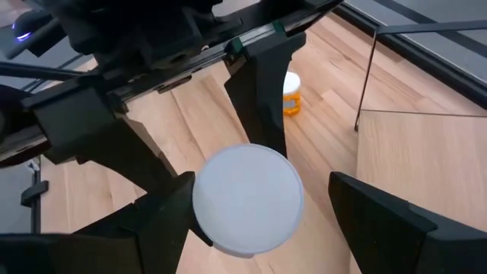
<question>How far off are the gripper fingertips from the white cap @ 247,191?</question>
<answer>1.3 centimetres</answer>
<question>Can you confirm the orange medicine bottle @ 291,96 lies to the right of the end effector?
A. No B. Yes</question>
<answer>B.</answer>
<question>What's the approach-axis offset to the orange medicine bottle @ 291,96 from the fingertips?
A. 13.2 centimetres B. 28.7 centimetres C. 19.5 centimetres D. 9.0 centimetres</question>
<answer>B.</answer>
